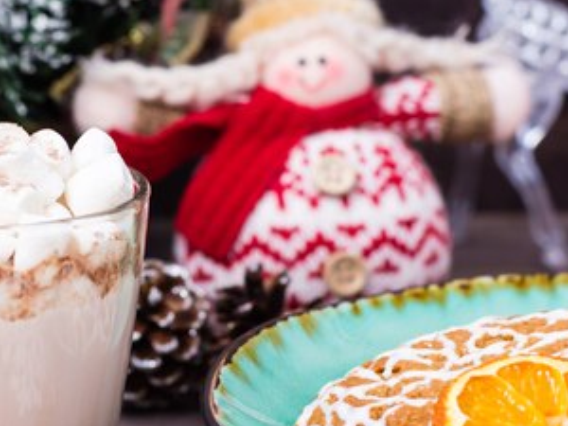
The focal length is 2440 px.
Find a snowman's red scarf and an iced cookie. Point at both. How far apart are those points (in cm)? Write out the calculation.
Snowman's red scarf: pixel (235, 158), depth ≈ 75.7 cm
Iced cookie: pixel (417, 375), depth ≈ 58.9 cm
Offset across the image ≈ 7.1 cm
Depth offset = 75.7 - 58.9 = 16.8 cm
Total distance = sqrt(offset across the image^2 + depth offset^2) = sqrt(7.1^2 + 16.8^2) = 18.2 cm
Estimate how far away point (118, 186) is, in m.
0.562
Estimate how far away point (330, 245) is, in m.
0.750
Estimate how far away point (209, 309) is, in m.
0.738
